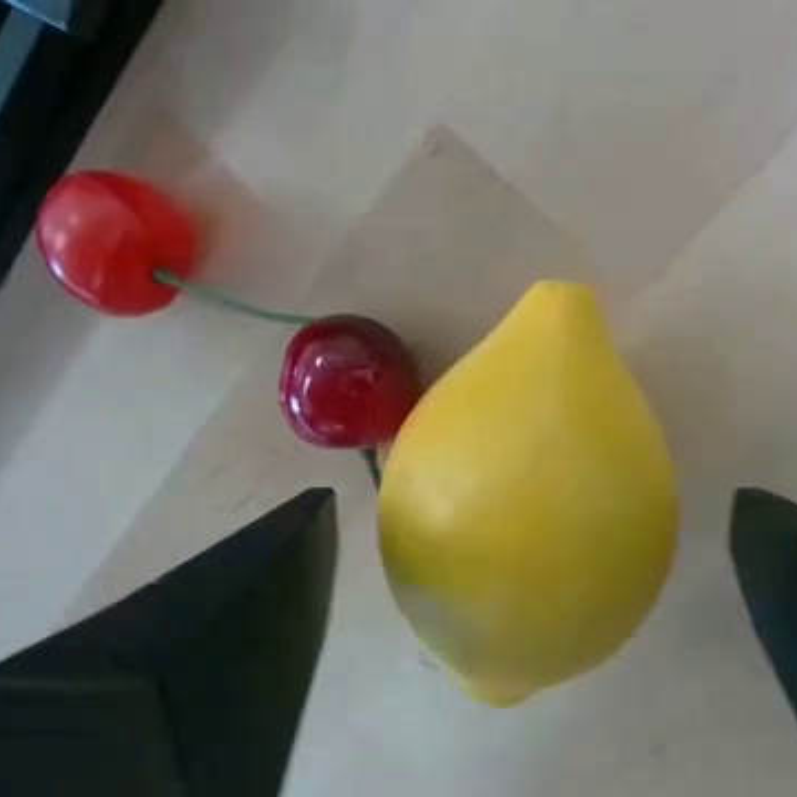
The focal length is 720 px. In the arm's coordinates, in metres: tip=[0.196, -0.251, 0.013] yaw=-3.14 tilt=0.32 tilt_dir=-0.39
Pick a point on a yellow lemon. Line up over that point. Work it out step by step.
Yellow lemon: pixel (528, 492)
Spot straight below the gripper: (557, 523)
Gap right in the picture: about 0.001 m
Gap up in the picture: about 0.014 m
Picture right, in the arm's axes = (cos(yaw), sin(yaw)) = (cos(-3.14), sin(-3.14)) = (-1.000, -0.002)
Picture up, in the arm's axes = (-sin(yaw), cos(yaw)) = (0.002, -1.000)
Move = gap right * picture right + gap up * picture up = 0.001 * (-1.000, -0.002) + 0.014 * (0.002, -1.000) = (-0.001, -0.014) m
Goal = tip + move = (0.196, -0.251) + (-0.001, -0.014) = (0.195, -0.265) m
Distance to move = sqrt((-0.001)^2 + (-0.014)^2) = 0.014 m
Lined up before the move (within 0.02 m)? 0.014 < 0.02, so yes
